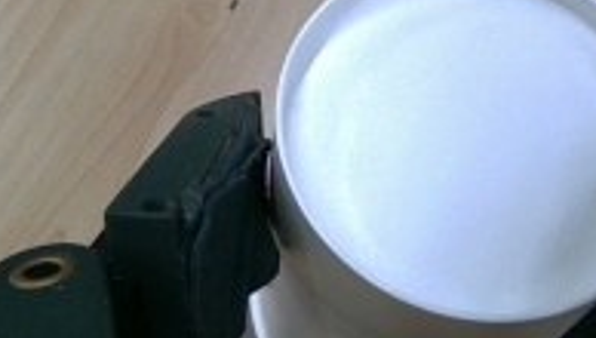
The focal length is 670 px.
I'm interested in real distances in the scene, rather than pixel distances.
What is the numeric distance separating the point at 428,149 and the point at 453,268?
0.017 meters

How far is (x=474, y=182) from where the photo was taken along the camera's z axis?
88 millimetres

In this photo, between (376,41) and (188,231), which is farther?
(376,41)

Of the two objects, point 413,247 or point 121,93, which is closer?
point 413,247

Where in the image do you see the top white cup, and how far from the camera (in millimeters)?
[477, 145], 90 millimeters

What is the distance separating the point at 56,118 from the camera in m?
0.273

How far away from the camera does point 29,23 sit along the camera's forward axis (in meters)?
0.291

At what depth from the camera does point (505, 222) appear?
3.35 inches

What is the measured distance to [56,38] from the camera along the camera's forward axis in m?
0.287

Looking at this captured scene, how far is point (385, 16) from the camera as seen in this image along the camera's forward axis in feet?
0.324

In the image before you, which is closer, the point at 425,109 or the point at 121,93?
the point at 425,109

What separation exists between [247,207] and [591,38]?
0.057 metres

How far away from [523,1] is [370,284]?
51mm

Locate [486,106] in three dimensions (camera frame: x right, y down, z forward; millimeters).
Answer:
(27, -9, 92)

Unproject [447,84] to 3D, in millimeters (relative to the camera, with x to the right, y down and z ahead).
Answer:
(22, -12, 94)

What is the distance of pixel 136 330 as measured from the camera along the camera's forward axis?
3.04 inches

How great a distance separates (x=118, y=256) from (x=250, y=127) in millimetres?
29

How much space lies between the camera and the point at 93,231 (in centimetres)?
25.4
